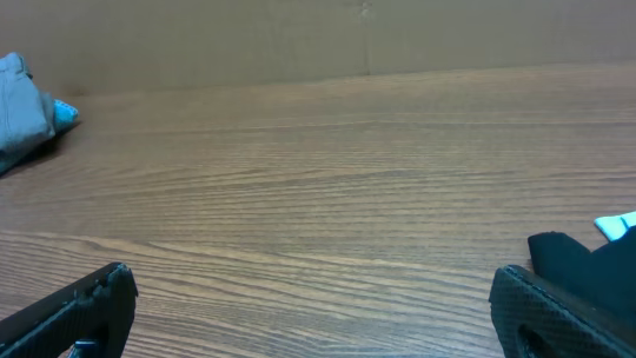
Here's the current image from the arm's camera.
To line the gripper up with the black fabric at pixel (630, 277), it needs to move 20.4 cm to the right.
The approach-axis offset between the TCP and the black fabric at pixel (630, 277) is 11.5 cm.
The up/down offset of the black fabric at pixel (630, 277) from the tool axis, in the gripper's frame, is 10.7 cm down.
